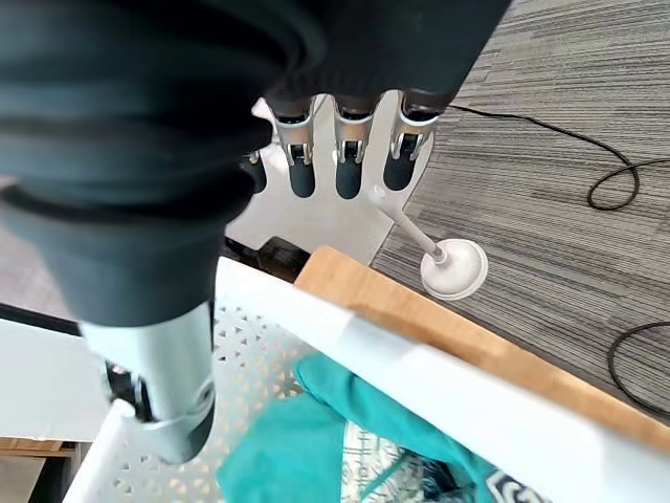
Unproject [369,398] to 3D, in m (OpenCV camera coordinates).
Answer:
(0.029, 0.077, 0.194)

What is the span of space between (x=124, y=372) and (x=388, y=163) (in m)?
0.159

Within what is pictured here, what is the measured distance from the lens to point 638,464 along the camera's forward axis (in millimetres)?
90

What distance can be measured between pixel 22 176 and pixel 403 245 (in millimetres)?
887

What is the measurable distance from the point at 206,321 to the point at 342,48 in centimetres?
7.2

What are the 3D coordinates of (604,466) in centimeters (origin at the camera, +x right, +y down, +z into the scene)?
(7.9, 5.5, 9.1)

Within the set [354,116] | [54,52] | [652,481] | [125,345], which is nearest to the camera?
[54,52]

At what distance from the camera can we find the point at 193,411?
0.272ft

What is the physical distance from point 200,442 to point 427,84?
4.84 inches

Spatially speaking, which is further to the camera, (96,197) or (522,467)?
(522,467)

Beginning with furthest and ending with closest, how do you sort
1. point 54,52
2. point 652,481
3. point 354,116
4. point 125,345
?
point 354,116
point 652,481
point 125,345
point 54,52

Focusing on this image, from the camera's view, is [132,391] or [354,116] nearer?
[132,391]

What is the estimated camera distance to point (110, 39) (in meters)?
0.040

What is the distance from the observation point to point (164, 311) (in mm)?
63

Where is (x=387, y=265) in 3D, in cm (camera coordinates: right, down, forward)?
(18.9, -0.5, 90.3)

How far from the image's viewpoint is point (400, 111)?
13.6 centimetres

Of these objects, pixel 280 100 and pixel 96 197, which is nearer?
pixel 96 197

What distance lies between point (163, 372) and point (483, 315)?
29.42 inches

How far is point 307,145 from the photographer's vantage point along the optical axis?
0.528 feet

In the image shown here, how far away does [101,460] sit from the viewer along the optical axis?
0.156 meters

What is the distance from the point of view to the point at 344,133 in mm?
158

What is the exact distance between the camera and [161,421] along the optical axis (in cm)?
8.0

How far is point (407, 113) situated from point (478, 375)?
10.4cm
